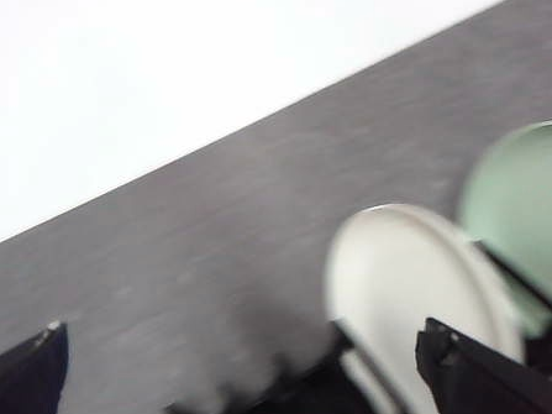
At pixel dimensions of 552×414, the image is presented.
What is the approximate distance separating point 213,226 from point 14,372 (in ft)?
2.11

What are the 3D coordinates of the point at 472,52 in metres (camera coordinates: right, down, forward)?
(0.300, -0.236, 0.890)

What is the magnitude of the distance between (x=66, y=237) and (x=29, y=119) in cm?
17.3

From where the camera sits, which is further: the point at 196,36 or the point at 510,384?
the point at 196,36

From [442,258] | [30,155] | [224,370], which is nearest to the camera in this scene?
[442,258]

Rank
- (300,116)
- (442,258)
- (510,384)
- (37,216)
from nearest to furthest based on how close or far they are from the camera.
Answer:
1. (510,384)
2. (442,258)
3. (37,216)
4. (300,116)

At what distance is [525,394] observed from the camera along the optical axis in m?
0.10

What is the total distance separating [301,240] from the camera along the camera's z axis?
694mm

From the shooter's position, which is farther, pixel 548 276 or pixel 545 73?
pixel 545 73

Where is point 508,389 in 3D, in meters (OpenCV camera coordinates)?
(0.040, 0.031, 0.098)

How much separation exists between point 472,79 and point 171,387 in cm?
60.5

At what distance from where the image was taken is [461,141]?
2.487 feet

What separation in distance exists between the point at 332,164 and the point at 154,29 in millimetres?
295

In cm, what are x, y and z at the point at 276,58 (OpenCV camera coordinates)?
(0.0, -21.7, 83.3)

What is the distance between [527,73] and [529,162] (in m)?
0.34

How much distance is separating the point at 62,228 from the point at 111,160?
12.3 centimetres

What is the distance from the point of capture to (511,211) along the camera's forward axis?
572 millimetres

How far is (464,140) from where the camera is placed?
0.76 m

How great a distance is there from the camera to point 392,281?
1.666 feet

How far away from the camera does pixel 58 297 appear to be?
0.71 meters

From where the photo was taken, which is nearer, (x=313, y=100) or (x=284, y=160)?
(x=284, y=160)

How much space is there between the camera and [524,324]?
1.648 feet

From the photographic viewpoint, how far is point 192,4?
730 mm
